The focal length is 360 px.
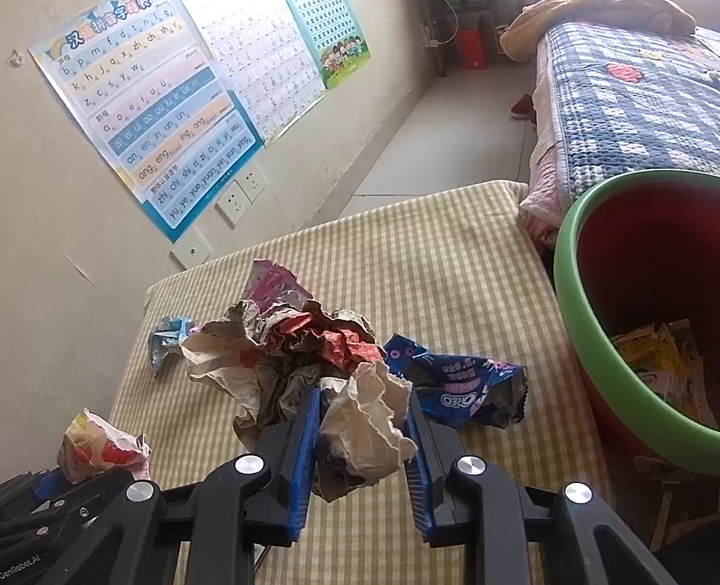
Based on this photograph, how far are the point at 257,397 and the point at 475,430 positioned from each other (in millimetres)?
182

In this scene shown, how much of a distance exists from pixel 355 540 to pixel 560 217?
13.29 inches

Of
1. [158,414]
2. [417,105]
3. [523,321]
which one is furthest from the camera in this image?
[417,105]

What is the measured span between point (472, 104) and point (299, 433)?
6.124 ft

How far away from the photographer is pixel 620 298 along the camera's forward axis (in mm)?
289

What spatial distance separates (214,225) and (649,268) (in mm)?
887

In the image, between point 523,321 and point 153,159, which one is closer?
point 523,321

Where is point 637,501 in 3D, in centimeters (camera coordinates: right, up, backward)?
(19.9, -14.5, -16.6)

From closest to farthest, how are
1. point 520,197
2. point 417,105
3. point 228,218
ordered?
point 520,197 < point 228,218 < point 417,105

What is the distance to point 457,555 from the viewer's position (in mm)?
187

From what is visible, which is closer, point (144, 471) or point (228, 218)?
point (144, 471)

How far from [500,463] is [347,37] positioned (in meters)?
1.508

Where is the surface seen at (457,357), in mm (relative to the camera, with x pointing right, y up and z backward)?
(70, -46, -251)

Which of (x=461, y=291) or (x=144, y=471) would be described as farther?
(x=461, y=291)

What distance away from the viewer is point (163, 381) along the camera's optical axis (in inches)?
15.47

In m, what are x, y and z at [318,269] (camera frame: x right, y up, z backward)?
(-0.048, 0.027, -0.418)

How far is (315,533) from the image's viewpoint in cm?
22.9

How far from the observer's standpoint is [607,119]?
1.130 feet

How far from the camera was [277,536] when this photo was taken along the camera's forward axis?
0.061 metres

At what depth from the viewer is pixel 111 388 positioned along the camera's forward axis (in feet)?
2.099

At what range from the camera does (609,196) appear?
232 mm

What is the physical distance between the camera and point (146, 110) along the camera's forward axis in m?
0.627

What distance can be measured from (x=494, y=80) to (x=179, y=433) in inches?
85.54
